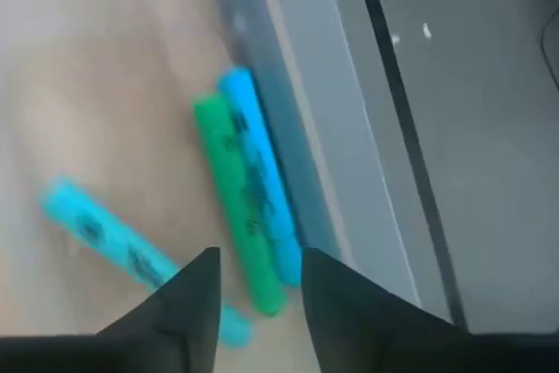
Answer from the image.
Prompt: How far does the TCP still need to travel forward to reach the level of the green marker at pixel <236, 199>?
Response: 7.6cm

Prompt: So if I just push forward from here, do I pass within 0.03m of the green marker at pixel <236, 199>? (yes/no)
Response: Yes

